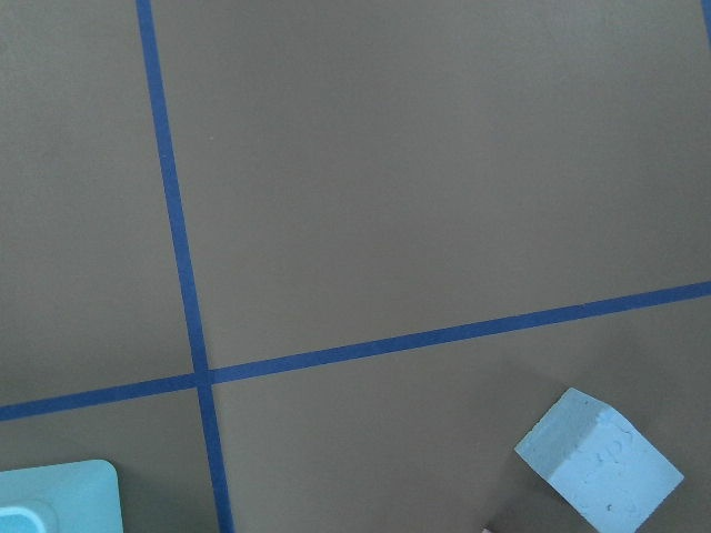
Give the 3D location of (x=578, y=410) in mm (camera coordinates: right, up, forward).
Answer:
(145, -92, 335)

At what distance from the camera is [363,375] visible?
0.360 meters

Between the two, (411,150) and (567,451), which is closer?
(567,451)

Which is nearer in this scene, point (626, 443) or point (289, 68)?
point (626, 443)

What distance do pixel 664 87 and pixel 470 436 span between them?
28.9 cm

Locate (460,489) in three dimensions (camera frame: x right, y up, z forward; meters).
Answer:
(0.073, -0.154, 0.360)

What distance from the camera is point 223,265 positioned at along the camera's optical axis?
0.358m

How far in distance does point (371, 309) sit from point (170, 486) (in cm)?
18.4

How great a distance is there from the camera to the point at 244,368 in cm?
35.7

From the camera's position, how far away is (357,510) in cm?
35.8

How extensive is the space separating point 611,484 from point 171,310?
0.988 ft

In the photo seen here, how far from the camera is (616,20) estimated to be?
37.3 centimetres

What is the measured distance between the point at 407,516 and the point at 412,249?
0.187 metres

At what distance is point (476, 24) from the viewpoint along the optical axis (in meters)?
0.369

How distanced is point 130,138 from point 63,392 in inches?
7.12

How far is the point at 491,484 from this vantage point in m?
0.361

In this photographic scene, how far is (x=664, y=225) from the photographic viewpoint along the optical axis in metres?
0.370

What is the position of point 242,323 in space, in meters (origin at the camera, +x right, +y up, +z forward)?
(-0.078, -0.038, 0.358)

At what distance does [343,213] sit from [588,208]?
0.175 meters

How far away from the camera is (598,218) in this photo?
369 mm

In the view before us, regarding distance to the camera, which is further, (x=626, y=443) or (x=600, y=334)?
(x=600, y=334)
